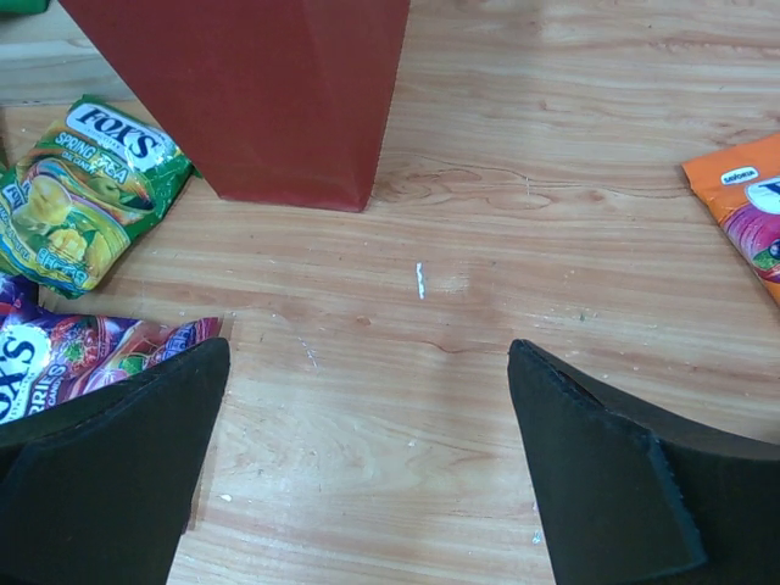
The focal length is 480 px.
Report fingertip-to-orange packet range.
about 30.4 cm
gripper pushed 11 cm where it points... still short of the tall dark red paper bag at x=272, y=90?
yes
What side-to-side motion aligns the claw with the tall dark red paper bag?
left by 4.9 cm
